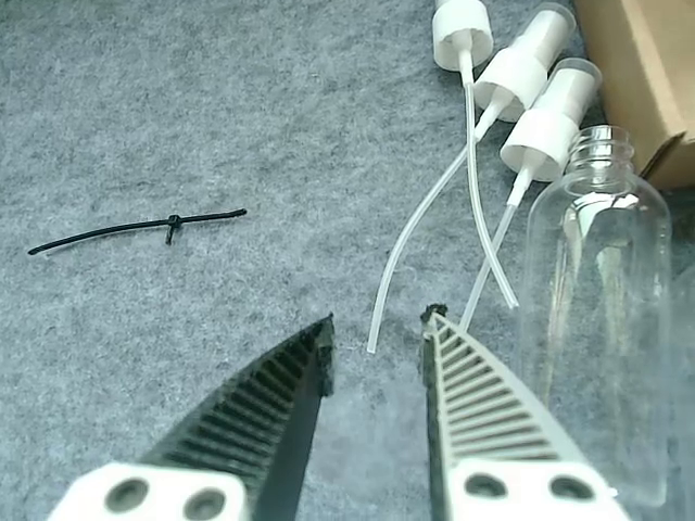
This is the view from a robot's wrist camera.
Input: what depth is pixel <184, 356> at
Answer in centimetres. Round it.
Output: 20
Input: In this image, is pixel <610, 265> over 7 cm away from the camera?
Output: Yes
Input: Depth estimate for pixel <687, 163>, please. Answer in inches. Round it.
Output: 6
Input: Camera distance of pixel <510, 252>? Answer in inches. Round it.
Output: 7
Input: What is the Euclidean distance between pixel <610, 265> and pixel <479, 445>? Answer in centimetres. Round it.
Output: 12
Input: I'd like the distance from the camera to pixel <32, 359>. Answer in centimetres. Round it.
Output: 22
